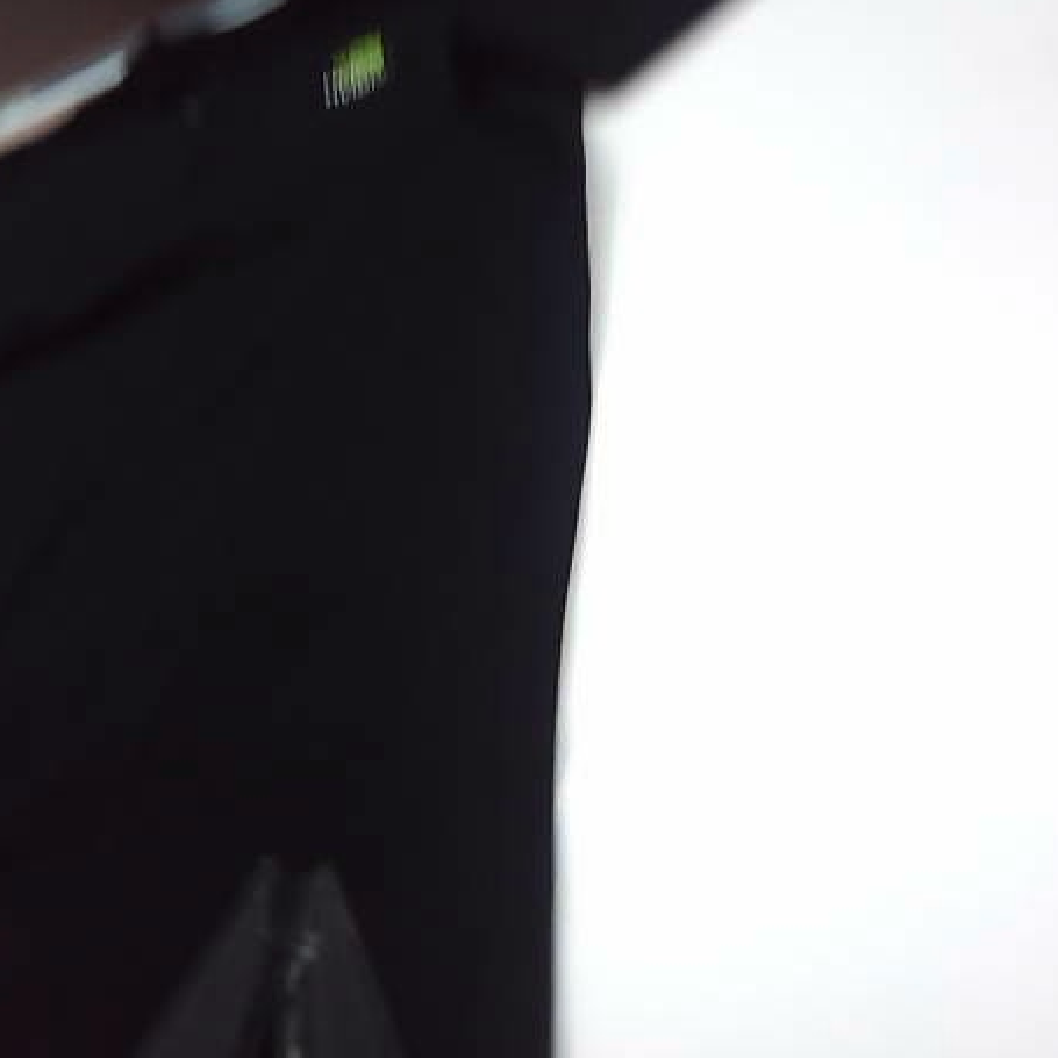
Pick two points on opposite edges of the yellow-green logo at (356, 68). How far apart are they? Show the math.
True size ≈ 3.2 cm
Endpoints: (324, 83), (384, 57)
Apparent size = sqrt((384 - 324)^2 + (83 - 57)^2) = 65 px
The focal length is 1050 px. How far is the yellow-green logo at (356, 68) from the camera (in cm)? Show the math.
Distance = focal length * true size / apparent size = 1050 * 3.2 / 65 = 51.7 cm
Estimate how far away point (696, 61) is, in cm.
38.1
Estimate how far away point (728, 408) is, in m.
0.253
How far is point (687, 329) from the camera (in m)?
0.281
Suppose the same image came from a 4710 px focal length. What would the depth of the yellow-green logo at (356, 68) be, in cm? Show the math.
Distance = focal length * true size / apparent size = 4710 * 3.2 / 65 = 231.9 cm
